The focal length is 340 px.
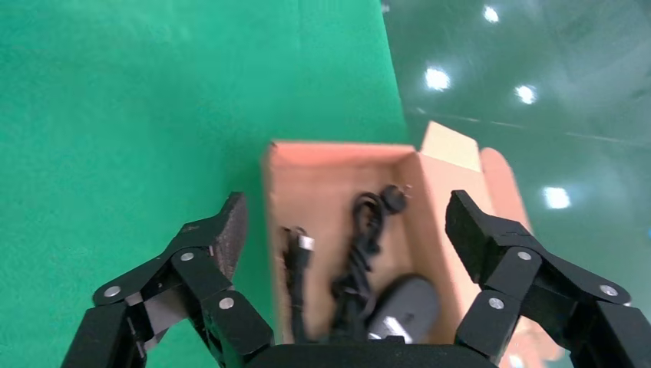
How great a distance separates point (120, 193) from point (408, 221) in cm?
30.7

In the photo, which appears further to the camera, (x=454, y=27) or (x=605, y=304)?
(x=454, y=27)

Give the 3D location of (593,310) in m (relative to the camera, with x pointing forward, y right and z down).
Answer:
(0.088, 0.070, 0.033)

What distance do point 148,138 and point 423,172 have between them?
0.299 meters

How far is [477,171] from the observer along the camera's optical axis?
1.605 ft

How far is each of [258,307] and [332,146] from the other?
175 mm

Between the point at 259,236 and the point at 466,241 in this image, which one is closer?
the point at 466,241

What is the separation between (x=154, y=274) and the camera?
97 mm

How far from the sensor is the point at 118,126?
32.0cm

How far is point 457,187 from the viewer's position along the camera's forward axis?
1.479 ft

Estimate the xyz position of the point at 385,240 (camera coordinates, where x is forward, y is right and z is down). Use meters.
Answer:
(0.395, 0.068, 0.062)

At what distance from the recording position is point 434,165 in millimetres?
418

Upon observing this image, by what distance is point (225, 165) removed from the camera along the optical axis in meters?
0.349

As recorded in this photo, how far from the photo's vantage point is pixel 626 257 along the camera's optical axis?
0.591 metres

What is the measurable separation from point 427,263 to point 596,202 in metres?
0.447

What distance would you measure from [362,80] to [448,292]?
0.968 ft

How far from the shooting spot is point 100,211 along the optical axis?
0.951 ft

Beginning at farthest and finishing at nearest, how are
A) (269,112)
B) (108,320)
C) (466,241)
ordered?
(269,112), (466,241), (108,320)

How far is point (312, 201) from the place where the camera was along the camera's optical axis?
1.224ft

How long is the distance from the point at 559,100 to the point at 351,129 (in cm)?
53.1

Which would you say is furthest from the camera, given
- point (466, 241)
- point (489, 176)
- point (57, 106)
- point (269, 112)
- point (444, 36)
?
point (444, 36)

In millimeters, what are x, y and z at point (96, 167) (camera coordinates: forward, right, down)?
(301, -209, -18)

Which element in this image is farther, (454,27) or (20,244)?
(454,27)
